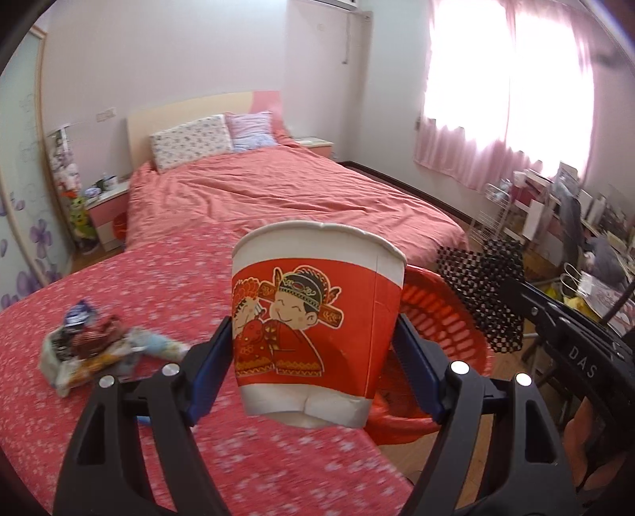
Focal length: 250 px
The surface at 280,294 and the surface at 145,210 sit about 130.7 cm from each other.
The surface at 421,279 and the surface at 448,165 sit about 208.4 cm from each other.
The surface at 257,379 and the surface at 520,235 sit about 194.2 cm from each other.
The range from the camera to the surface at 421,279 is 38.0 cm.
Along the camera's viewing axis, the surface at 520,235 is 130.9 cm out.
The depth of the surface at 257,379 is 8.3 cm.
